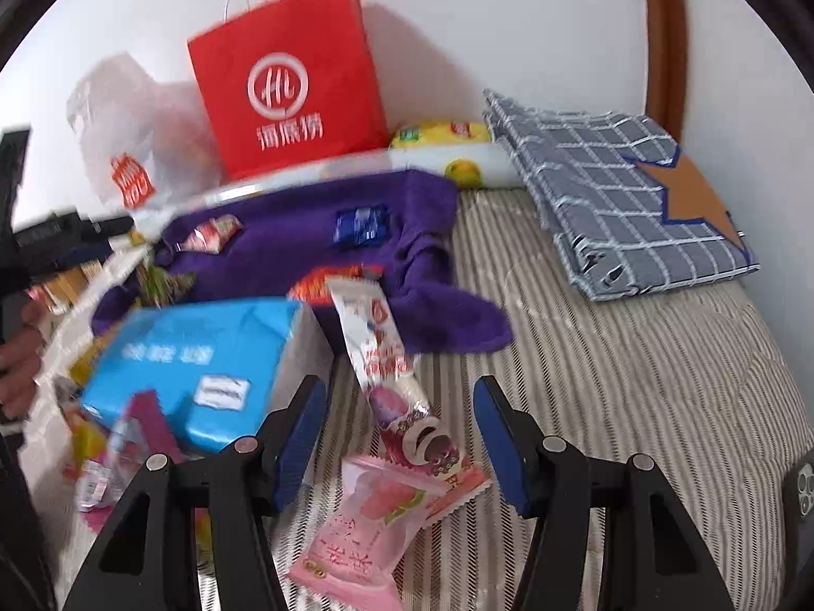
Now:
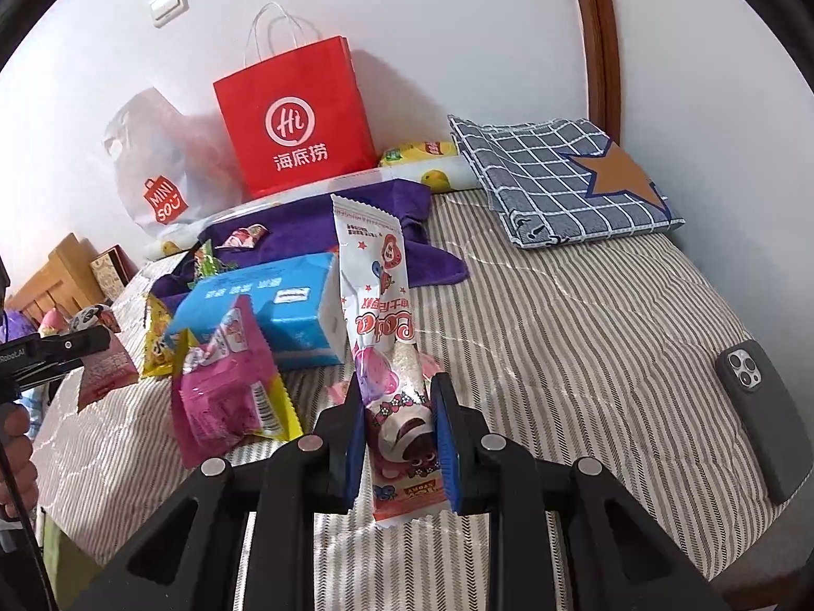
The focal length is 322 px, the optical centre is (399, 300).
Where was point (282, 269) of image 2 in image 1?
[220, 327]
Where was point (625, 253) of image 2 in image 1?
[706, 310]
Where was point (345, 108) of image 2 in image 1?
[348, 71]
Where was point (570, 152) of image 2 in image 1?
[635, 156]
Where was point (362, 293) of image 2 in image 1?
moved
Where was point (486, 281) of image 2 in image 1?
[538, 352]
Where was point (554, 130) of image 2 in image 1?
[613, 124]
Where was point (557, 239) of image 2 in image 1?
[637, 289]
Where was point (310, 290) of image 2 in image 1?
[250, 387]
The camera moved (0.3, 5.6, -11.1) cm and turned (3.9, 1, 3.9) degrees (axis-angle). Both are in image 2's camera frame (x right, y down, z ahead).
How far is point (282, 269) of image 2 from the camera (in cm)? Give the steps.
Same point in image 1: (220, 327)
Lens distortion: too large to triangulate
Depth ~ 25.3 cm
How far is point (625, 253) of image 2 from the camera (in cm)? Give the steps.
Same point in image 1: (706, 310)
Lens distortion: too large to triangulate
Depth ~ 29.1 cm
